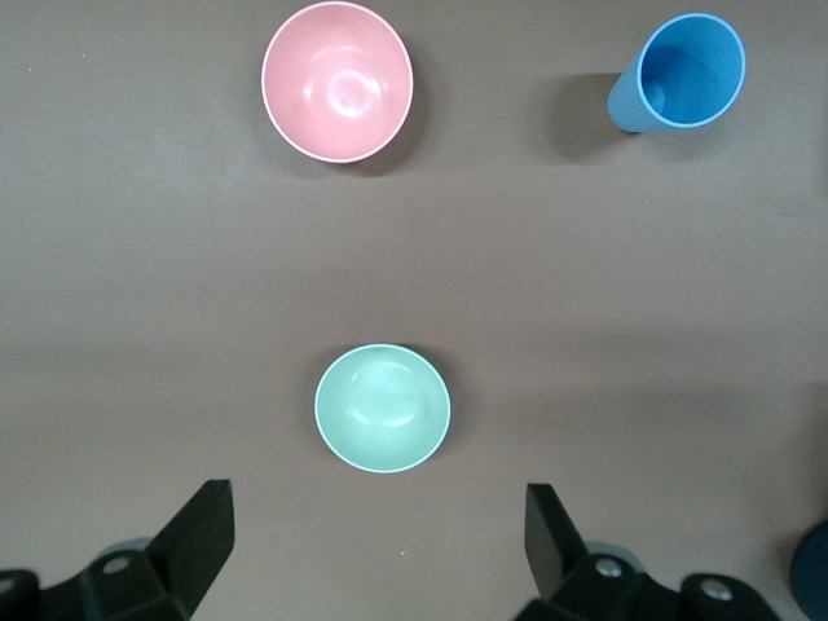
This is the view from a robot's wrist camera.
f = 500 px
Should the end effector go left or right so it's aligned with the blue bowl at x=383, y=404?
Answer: left
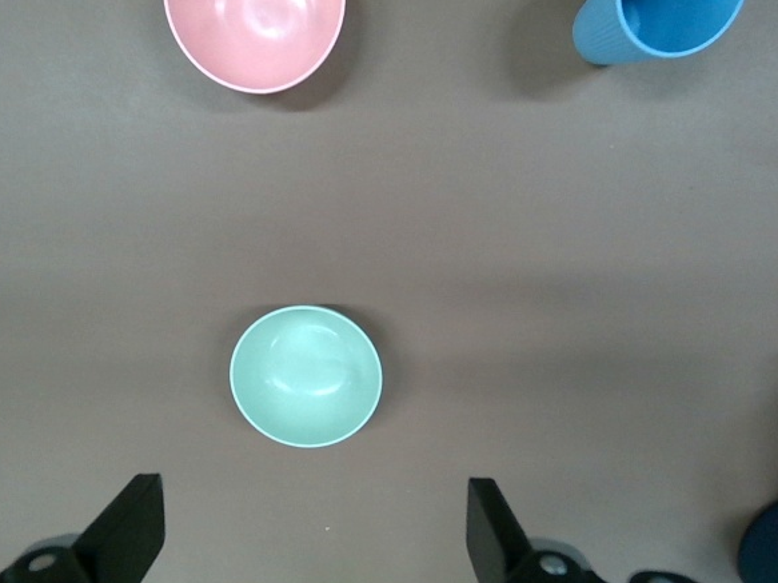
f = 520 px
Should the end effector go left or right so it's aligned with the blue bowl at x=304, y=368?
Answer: left
